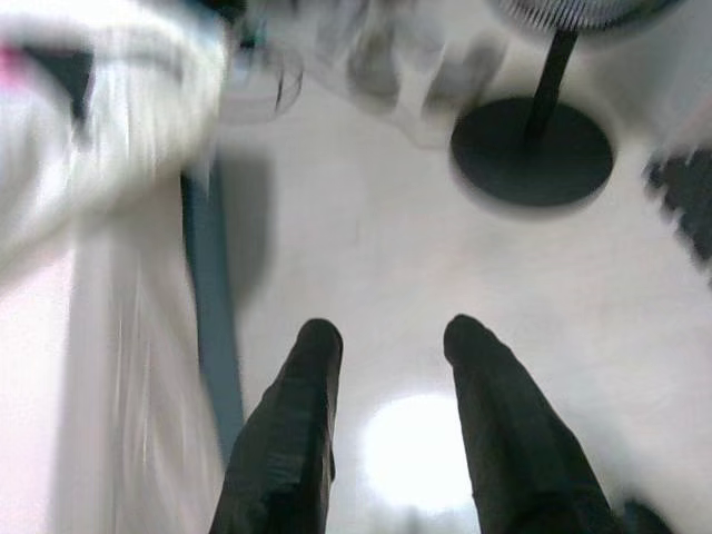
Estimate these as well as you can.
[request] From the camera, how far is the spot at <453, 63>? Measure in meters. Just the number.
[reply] 1.066
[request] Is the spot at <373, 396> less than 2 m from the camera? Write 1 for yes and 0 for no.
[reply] 1
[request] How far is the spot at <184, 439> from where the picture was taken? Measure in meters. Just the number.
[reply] 0.483
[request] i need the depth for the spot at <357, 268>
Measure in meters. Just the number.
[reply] 0.874
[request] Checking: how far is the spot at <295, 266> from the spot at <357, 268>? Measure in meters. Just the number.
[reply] 0.124
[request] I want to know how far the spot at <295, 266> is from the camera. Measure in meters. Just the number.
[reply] 0.892
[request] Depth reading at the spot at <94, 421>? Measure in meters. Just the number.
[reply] 0.379
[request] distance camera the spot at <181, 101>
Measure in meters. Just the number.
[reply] 0.506
